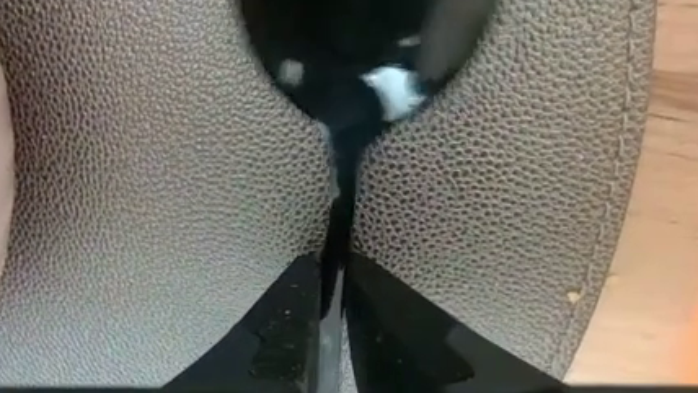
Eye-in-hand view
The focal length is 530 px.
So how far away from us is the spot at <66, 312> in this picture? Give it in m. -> Its depth is about 0.114m.
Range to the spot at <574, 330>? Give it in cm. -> The camera is 11.7cm from the spot at <574, 330>.
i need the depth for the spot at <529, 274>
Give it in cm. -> Around 11.2cm.
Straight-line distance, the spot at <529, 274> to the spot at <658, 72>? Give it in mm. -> My estimate is 44mm.
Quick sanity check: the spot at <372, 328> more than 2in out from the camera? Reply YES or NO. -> YES
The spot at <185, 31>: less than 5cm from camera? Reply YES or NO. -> NO
